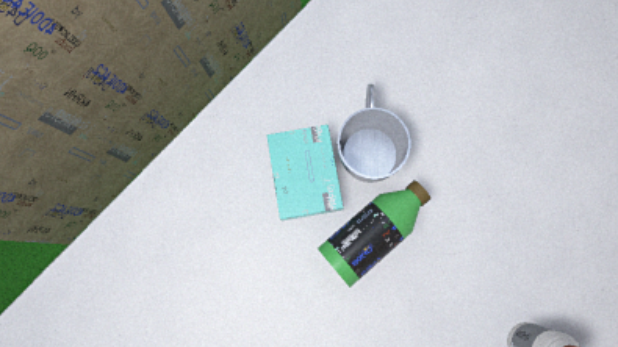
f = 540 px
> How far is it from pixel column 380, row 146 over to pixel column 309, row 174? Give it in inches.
4.0
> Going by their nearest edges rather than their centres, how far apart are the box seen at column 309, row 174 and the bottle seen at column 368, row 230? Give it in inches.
0.6
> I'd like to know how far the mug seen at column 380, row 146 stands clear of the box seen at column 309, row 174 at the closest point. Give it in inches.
0.3
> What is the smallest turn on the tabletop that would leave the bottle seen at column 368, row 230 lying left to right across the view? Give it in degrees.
40
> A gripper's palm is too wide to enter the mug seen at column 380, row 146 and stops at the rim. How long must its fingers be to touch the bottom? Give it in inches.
2.7
